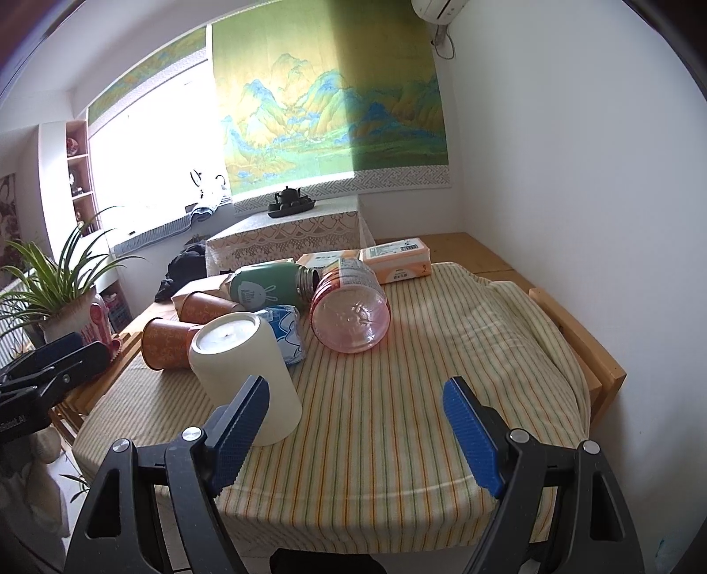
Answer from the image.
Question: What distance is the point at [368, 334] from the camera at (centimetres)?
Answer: 28.4 cm

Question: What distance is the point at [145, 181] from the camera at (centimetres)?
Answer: 186.0 cm

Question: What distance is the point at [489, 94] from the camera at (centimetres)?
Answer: 91.5 cm

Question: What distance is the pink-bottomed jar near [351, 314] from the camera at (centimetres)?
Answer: 26.9 cm

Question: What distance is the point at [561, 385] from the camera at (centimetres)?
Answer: 20.5 cm

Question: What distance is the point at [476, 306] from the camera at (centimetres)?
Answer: 33.7 cm

